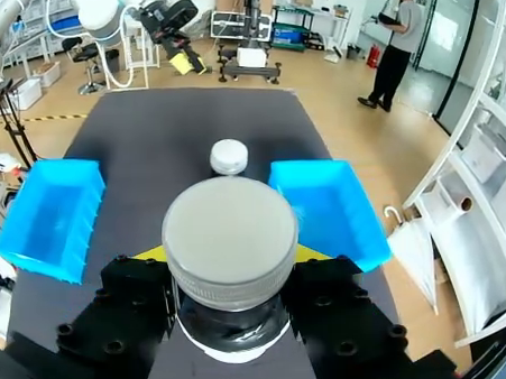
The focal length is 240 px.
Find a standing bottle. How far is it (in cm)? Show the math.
Pixel: (229, 156)
Opposite edges: (210, 157), (248, 157)
Apparent span = 248 − 210 = 38 px
Physical span ≈ 4.1 cm
Distance from the camera = focal length × physical span ÷ apparent span = 240 × 4.1 ÷ 38 = 25.9 cm
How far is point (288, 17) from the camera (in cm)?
364.4
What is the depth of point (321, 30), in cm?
400.5
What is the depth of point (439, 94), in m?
2.530
